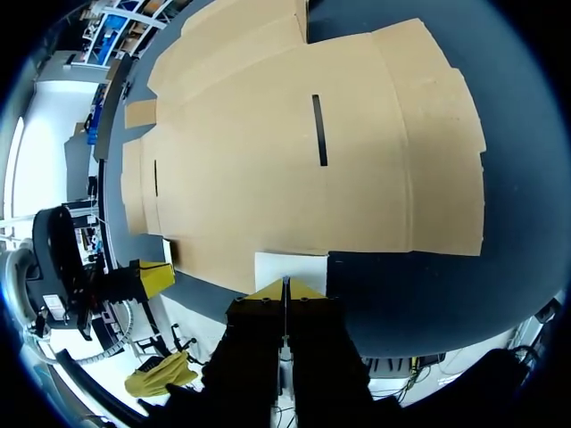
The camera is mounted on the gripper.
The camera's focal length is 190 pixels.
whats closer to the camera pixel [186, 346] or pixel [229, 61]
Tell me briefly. In the depth comparison of pixel [186, 346] and pixel [229, 61], the closer one is pixel [229, 61].
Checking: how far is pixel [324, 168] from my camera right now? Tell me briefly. Relative to the camera, pixel [324, 168] sits at a depth of 9.6 cm.
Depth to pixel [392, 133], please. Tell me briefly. Seen from the camera, pixel [392, 133] lies at a depth of 7.7 cm.
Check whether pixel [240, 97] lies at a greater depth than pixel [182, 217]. no
